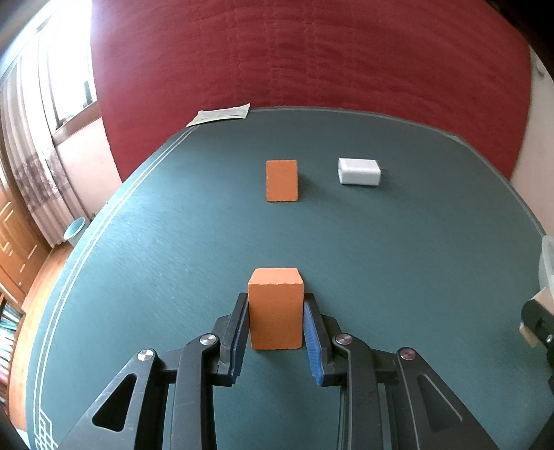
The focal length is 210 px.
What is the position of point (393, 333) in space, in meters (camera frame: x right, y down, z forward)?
(0.072, 0.058, 0.105)

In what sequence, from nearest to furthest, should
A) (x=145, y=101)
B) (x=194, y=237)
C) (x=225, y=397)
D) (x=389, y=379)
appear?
1. (x=389, y=379)
2. (x=225, y=397)
3. (x=194, y=237)
4. (x=145, y=101)

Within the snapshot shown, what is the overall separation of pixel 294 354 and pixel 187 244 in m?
0.120

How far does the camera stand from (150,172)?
0.279m

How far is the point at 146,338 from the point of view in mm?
113

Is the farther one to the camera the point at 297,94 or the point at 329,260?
the point at 297,94

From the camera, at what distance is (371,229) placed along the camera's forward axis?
16.4 cm

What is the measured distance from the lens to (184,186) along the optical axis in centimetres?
23.4

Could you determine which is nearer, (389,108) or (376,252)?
(376,252)

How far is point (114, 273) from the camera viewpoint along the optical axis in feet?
0.493

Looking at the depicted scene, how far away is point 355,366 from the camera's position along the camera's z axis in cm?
5.8

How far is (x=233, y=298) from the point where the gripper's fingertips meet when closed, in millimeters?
27

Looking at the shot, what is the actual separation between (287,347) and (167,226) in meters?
0.153

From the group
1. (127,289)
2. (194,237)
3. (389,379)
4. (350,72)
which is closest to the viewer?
(389,379)

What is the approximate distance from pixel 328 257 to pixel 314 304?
5.4cm

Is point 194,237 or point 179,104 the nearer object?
point 194,237

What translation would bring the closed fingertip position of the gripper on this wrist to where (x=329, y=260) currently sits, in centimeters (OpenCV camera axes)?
(3.9, -1.8, 1.6)

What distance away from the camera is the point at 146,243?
0.174m

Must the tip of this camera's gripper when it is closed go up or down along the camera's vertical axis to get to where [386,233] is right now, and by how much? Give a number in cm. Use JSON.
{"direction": "up", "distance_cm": 3.8}

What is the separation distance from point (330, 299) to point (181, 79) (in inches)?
24.36

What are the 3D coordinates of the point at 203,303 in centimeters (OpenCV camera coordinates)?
(-4.7, 4.4, 13.1)

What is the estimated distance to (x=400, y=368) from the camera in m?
0.054

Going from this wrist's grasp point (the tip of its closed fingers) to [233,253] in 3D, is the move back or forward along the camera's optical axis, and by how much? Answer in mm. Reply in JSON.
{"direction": "forward", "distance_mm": 28}

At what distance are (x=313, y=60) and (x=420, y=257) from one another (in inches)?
19.21

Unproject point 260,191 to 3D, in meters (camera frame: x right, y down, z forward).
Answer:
(-0.014, -0.046, 0.211)

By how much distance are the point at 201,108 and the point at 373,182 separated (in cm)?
50.3

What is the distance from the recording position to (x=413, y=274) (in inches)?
5.14
